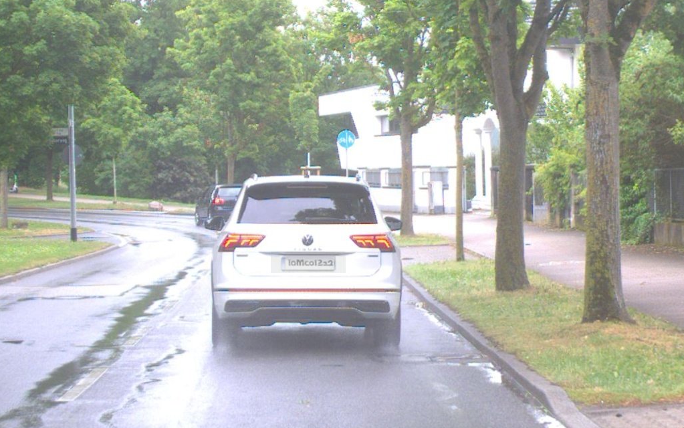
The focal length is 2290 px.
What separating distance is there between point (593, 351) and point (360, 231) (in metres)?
2.97

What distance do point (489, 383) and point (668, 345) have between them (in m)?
2.41

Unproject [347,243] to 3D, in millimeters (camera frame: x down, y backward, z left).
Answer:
(268, -20714, -48)

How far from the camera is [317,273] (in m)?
20.7

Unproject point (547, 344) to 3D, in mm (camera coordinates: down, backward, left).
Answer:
(1105, -19456, -1740)

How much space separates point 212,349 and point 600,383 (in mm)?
5152

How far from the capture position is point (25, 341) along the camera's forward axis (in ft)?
72.2

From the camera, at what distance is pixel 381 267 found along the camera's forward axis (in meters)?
20.8

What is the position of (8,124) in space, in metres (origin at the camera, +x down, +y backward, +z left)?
(-2.27, -58.88, 8.57)

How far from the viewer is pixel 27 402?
16.1 m

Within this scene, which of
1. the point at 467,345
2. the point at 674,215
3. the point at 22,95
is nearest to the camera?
the point at 467,345

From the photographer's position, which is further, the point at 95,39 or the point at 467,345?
the point at 95,39

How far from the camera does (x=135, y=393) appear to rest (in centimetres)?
1667

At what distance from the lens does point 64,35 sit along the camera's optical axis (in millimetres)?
56692

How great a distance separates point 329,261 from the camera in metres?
20.7

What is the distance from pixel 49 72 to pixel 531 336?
3812 centimetres

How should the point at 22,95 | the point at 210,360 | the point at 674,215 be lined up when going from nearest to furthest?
the point at 210,360
the point at 674,215
the point at 22,95

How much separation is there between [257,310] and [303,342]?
50 centimetres

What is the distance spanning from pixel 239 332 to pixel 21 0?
37.3 metres

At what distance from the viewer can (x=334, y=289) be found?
20.7 meters

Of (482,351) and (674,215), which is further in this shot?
(674,215)

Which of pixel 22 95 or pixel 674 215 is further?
pixel 22 95

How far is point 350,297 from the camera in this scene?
20652mm
